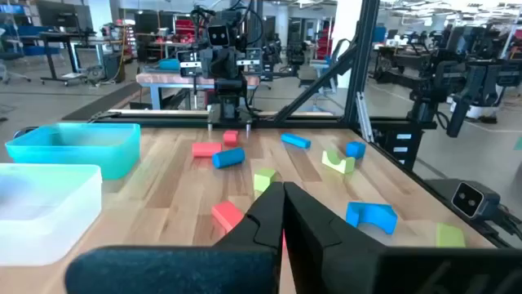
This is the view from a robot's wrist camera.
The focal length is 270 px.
Which direction, right or left, in the image should the blue block @ [373, 213] be carried to place it onto the blue cylinder @ [225, 158]? Answer: Left
If a sheet slid horizontally across the camera's lens and covered the blue cylinder @ [225, 158] before the blue block @ [373, 213], which side did it come in from, left or right? Answer: Left
